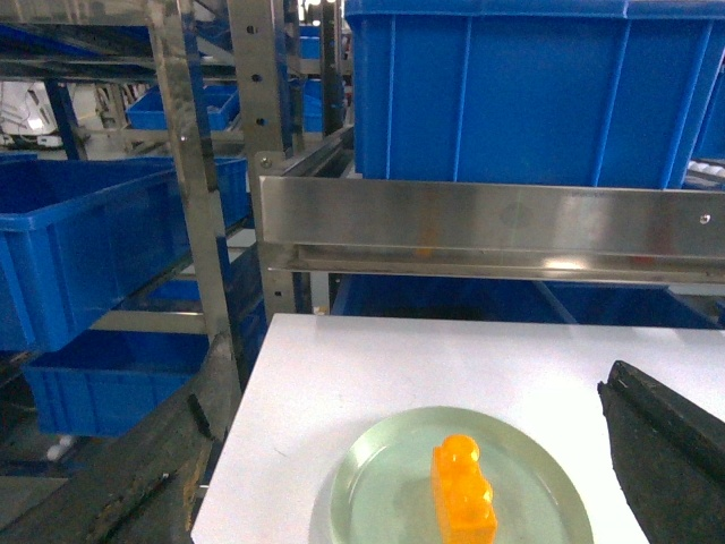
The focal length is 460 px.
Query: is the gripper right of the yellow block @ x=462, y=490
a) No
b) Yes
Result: a
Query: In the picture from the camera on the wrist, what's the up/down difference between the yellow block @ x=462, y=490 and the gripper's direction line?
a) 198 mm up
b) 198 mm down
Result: b
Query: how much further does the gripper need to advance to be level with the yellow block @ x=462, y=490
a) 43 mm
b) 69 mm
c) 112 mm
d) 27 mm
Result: c
